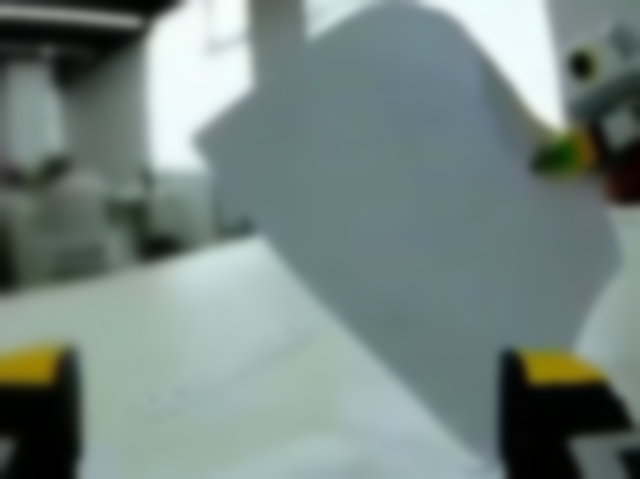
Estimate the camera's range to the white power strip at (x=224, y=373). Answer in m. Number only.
0.493
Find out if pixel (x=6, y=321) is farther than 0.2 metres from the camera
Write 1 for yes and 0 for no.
1
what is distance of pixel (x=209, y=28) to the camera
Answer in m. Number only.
3.568
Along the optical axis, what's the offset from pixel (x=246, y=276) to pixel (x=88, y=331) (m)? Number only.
-0.297
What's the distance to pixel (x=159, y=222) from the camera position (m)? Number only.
3.251
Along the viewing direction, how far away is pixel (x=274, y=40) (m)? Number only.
3.099
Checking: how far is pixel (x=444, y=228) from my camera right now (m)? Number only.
0.244
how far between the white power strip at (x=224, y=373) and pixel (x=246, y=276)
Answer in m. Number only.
0.416
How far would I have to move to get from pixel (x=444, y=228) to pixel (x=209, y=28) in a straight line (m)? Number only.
4.052
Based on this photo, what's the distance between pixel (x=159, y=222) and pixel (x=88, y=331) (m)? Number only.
2.824
